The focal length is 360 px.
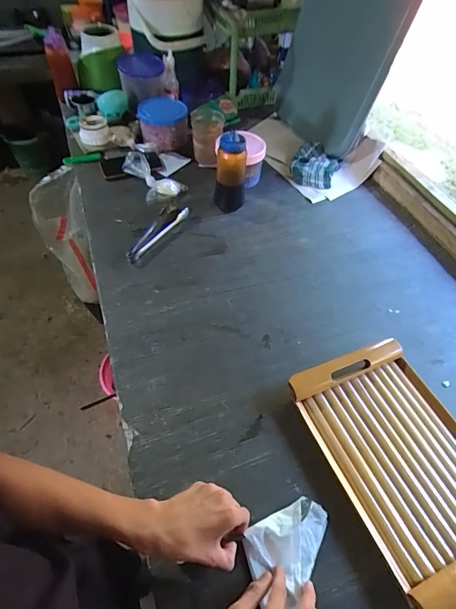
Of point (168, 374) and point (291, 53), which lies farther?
point (291, 53)

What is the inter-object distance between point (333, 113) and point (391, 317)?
684 millimetres

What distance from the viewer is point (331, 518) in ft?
1.671

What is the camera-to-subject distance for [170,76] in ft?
3.634

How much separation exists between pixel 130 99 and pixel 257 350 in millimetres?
959

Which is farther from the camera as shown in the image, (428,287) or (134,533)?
(428,287)

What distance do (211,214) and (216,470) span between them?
0.610 m

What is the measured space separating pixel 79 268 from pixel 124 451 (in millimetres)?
831

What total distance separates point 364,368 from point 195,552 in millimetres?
390

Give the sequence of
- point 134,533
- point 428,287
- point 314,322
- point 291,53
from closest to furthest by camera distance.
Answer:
point 134,533
point 314,322
point 428,287
point 291,53

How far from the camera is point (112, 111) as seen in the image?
3.836ft

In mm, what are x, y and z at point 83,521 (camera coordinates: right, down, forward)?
(-159, 239, 398)

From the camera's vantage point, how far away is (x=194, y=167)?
1057mm

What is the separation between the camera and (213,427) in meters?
0.586

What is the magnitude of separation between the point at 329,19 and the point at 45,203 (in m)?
1.230

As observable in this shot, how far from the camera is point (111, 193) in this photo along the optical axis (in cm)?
97.3

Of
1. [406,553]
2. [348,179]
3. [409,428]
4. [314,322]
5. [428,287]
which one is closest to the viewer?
[406,553]

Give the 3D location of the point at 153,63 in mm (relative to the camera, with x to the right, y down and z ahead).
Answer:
(-261, -839, 1261)

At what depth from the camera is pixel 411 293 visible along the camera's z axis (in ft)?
2.573

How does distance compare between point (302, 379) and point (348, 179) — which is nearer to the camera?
point (302, 379)

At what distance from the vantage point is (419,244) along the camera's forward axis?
0.879 metres

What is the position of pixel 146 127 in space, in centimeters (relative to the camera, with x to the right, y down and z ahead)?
(-23.9, -51.5, 105.5)

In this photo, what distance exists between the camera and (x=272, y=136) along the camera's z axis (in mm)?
1126
